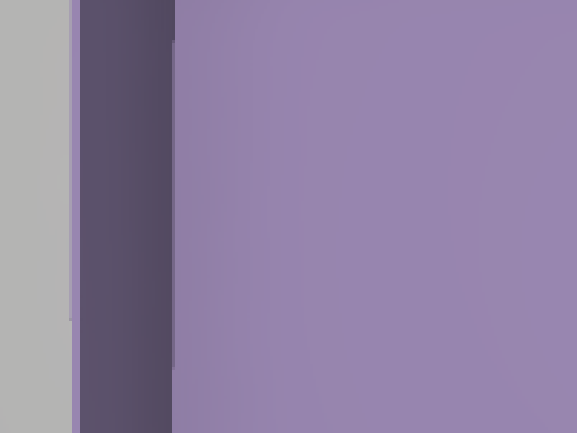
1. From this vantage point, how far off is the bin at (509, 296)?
42 cm
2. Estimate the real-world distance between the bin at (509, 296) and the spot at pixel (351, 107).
7 cm
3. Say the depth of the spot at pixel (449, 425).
43 cm
